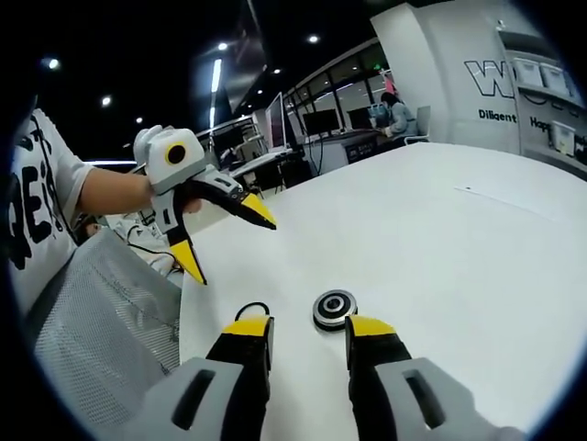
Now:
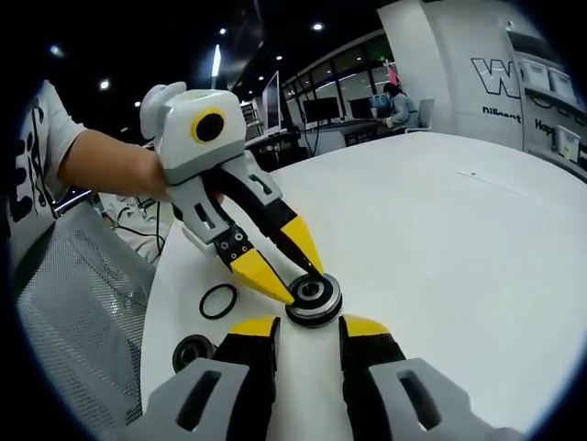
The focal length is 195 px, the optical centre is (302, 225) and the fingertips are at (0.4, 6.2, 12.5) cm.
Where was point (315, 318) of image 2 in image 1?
[335, 325]
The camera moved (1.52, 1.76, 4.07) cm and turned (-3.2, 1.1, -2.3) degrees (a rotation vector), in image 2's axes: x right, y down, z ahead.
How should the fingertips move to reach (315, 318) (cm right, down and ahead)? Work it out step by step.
Match in image 1: (335, 325)
Lens distortion: too large to triangulate
Depth ≈ 12.2 cm
Right of the camera ≈ 0.9 cm
Down from the camera ≈ 6.3 cm
From the fingertips = (right, down, depth) - fingertips = (0.9, 6.3, 12.2) - (0.4, 6.2, 12.5) = (0.5, 0.1, -0.3) cm
Between the fingers? yes
